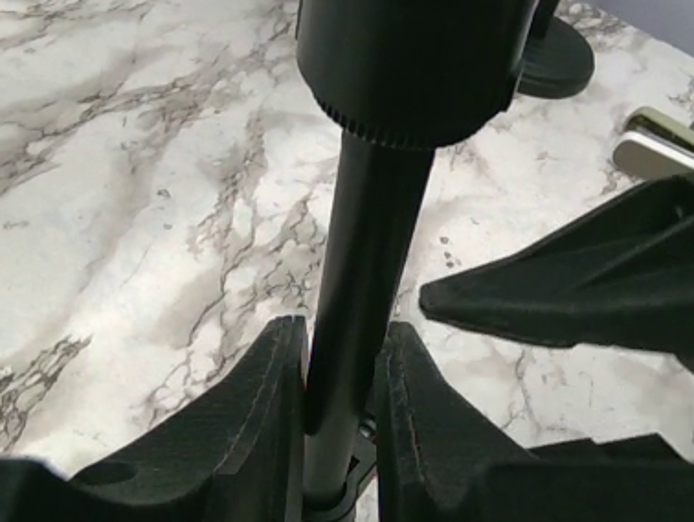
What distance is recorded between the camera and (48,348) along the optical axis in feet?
1.116

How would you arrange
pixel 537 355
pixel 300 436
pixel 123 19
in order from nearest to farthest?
pixel 300 436, pixel 537 355, pixel 123 19

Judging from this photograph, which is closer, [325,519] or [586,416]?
[325,519]

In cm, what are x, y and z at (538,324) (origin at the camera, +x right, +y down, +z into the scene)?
(4.6, 1.5, 17.0)

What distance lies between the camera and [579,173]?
0.501 metres

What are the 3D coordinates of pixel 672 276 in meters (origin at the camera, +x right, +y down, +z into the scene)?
(0.080, 0.004, 0.173)

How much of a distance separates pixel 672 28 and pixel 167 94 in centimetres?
48.7

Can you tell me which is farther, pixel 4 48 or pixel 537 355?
pixel 4 48

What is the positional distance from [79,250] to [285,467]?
31.1 cm

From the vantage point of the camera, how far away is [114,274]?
0.374m

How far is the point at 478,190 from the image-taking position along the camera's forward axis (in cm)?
46.9

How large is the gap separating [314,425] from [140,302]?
10.04 inches

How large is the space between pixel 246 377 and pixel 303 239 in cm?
30.6

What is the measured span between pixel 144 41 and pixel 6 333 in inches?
9.69

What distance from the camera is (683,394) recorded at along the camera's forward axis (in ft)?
1.293

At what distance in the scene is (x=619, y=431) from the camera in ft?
1.217

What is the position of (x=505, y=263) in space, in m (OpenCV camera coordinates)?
(0.043, 0.001, 0.194)

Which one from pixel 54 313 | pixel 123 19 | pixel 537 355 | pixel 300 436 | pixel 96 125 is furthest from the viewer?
pixel 123 19

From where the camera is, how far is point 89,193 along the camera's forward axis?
0.405 m

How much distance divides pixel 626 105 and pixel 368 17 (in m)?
0.560

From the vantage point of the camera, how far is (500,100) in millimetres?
74

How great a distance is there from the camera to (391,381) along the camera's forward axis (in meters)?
0.105
